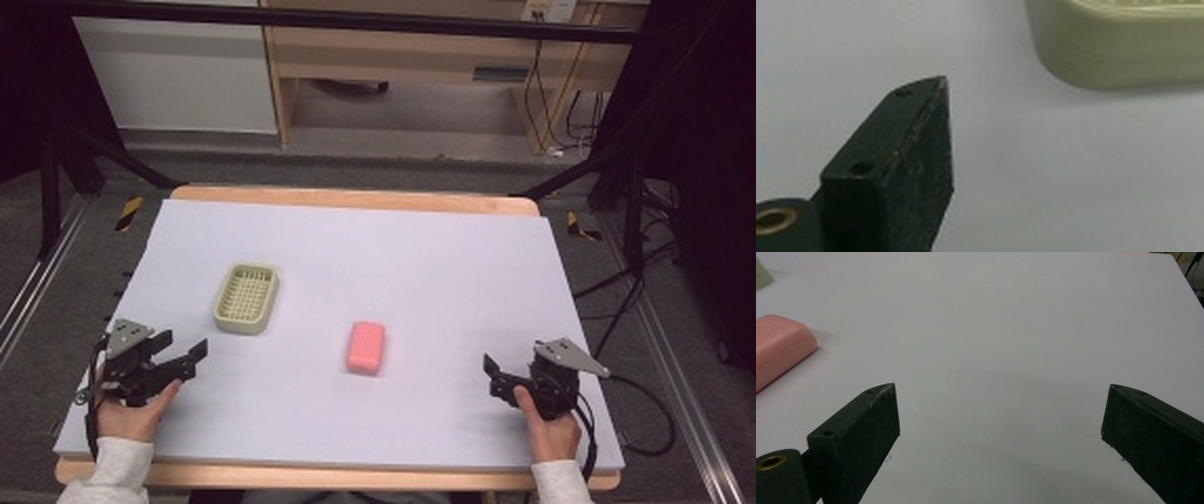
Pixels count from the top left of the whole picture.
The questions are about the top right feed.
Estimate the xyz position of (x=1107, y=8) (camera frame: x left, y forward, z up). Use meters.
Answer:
(-0.039, 0.155, 0.035)

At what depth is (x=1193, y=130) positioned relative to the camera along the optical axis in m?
0.17

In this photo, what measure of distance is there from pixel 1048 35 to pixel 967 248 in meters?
0.07

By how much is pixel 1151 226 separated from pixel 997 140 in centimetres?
5.3

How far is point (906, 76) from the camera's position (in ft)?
0.59

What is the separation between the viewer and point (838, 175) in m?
0.07

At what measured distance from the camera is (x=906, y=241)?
8.0 cm

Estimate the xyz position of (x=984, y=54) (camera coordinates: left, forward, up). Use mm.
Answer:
(-2, 188, 25)

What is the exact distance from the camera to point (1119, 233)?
150 millimetres

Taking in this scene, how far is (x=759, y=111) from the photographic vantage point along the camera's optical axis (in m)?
0.17

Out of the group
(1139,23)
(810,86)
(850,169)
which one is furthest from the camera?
(810,86)

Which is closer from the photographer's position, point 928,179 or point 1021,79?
point 928,179

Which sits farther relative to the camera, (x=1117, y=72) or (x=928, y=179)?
(x=1117, y=72)

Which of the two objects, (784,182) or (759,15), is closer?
(784,182)

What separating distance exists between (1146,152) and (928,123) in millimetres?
97

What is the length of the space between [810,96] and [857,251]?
11.3 cm

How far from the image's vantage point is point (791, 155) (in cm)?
16.4

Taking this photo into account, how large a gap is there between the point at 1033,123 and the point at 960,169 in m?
0.03

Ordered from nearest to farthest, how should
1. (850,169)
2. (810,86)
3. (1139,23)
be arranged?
1. (850,169)
2. (1139,23)
3. (810,86)

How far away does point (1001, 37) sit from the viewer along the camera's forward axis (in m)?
0.19

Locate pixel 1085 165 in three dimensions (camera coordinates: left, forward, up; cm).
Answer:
(-3.3, 16.3, -1.2)

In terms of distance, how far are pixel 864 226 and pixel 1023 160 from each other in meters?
0.10

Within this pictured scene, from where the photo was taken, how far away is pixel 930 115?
9.1cm
